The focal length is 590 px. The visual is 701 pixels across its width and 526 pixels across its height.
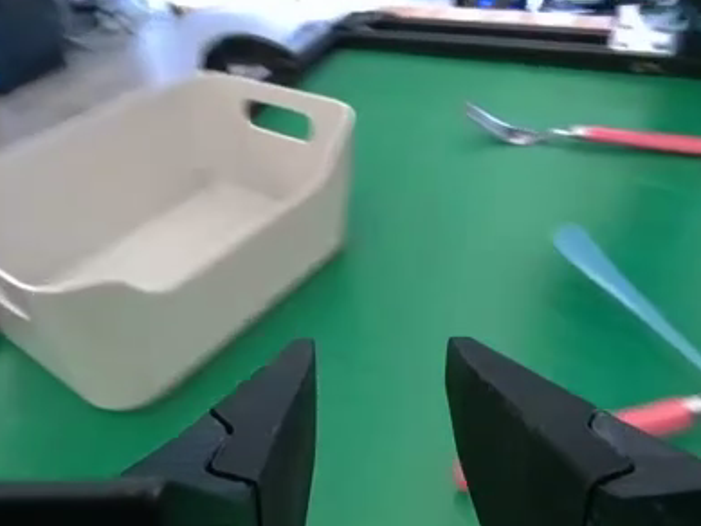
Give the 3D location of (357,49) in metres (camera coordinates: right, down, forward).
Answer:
(0.007, -0.234, 0.641)

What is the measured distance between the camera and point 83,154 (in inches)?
13.66

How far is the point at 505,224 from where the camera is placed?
1.209 ft

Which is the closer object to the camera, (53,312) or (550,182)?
(53,312)

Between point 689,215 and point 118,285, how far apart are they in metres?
0.335

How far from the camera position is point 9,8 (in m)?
2.834

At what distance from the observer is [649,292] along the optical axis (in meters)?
0.314

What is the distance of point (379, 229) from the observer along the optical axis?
0.372 m

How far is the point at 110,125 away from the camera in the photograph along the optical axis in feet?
1.185

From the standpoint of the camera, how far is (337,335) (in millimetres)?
299

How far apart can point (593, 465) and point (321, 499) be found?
18.5 centimetres

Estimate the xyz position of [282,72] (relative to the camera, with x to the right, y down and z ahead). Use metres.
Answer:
(-0.067, -0.184, 0.563)

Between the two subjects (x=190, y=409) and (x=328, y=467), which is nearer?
(x=328, y=467)

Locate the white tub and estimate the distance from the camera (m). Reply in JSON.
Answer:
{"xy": [161, 220], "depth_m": 0.387}

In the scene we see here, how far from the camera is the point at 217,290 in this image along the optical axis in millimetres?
271

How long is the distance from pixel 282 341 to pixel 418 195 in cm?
15.7

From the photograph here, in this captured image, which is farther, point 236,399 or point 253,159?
point 253,159

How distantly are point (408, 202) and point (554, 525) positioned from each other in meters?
0.335
